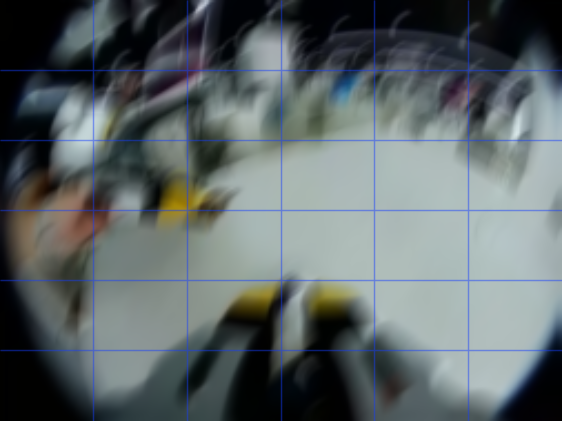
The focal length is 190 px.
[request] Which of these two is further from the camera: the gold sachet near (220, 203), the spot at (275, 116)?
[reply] the spot at (275, 116)
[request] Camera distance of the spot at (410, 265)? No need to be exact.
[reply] 6 in
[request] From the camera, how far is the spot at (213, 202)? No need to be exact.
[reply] 11 in
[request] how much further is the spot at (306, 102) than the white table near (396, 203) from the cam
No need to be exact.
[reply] 115 in
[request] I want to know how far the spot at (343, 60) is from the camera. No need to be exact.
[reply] 168 in
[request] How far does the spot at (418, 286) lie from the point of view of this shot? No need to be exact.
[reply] 6 in
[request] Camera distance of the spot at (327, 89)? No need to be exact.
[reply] 105 in
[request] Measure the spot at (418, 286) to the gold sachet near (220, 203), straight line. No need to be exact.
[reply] 11 in
